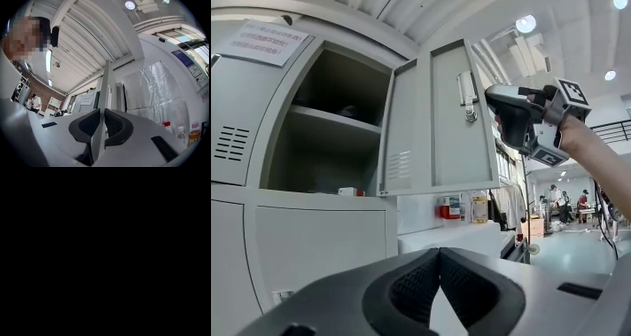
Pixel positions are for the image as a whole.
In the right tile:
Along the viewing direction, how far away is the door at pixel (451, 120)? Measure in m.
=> Roughly 0.268 meters from the viewpoint.
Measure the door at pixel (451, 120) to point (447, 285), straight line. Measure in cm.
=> It's about 27.2 centimeters.
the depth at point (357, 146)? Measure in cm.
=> It's roughly 47.4 centimeters from the lens.
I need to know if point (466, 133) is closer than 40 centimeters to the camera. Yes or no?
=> yes
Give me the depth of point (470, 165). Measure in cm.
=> It's 22.4 centimeters away.
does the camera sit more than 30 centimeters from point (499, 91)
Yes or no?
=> no
